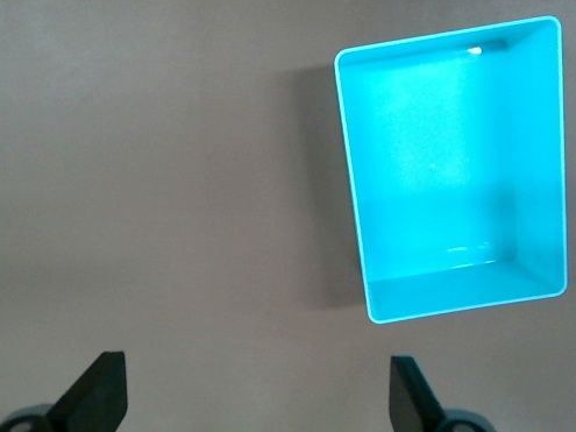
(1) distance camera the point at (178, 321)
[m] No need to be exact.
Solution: approx. 0.66 meters
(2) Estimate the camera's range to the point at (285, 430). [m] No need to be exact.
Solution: approx. 0.70 meters
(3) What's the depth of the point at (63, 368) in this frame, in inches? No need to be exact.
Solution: approx. 27 inches
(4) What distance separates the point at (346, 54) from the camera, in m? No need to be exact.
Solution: approx. 0.47 meters
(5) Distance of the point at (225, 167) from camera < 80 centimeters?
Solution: yes
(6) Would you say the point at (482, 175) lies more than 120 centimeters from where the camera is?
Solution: no
